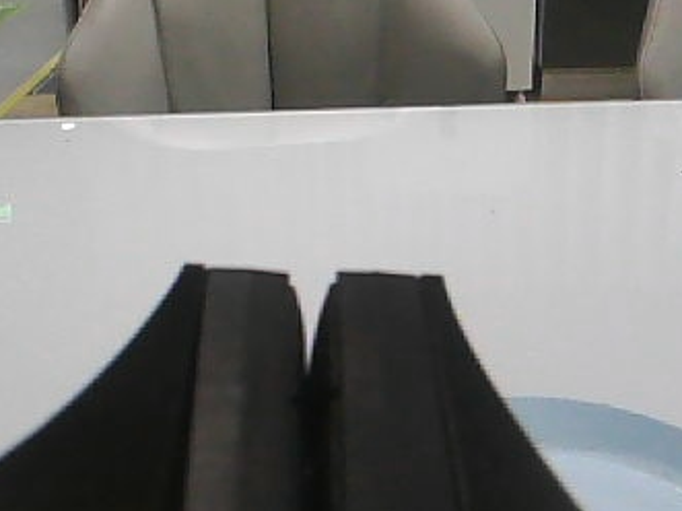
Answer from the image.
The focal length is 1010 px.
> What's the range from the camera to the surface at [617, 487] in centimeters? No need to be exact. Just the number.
43
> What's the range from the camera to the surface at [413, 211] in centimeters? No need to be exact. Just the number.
69
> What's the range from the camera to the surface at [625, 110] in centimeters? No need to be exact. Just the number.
89
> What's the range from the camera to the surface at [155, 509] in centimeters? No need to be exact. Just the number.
8
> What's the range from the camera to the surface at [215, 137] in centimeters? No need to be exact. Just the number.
85
